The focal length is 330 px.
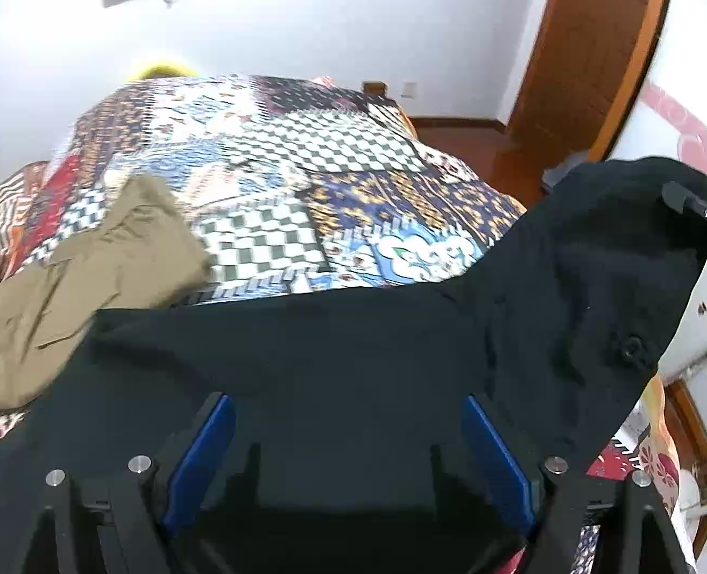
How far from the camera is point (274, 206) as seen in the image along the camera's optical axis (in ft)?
1.067

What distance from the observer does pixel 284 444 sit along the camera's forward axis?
15.4cm

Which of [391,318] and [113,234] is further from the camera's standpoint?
[113,234]

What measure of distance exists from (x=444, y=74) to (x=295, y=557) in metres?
2.084

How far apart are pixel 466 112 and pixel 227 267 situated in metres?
2.156

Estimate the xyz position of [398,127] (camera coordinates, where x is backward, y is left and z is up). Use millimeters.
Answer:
(-543, -81, 287)

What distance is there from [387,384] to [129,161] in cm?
46.0

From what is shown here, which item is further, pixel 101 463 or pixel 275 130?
pixel 275 130

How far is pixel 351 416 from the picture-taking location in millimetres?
170

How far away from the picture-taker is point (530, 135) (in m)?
1.795

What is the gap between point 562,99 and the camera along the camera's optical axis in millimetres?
1466

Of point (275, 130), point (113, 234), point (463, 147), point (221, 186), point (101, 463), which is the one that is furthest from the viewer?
point (463, 147)

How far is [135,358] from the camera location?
0.548 ft

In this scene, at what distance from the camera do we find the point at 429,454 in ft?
0.518

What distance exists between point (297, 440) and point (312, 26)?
1568 mm

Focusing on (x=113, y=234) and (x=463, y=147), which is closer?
(x=113, y=234)

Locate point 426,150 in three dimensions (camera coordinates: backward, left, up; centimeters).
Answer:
(-46.4, -11.1, 20.8)

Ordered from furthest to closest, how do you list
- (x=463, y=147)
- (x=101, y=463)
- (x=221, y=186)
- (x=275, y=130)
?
1. (x=463, y=147)
2. (x=275, y=130)
3. (x=221, y=186)
4. (x=101, y=463)

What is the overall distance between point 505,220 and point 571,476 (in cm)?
35.9

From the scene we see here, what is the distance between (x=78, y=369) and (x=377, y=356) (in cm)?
21.1

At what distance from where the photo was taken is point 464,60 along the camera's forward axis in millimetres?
1540

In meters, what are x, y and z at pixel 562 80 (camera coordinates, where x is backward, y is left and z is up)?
(-1.400, -1.250, 1.267)

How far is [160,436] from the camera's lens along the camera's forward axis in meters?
0.147
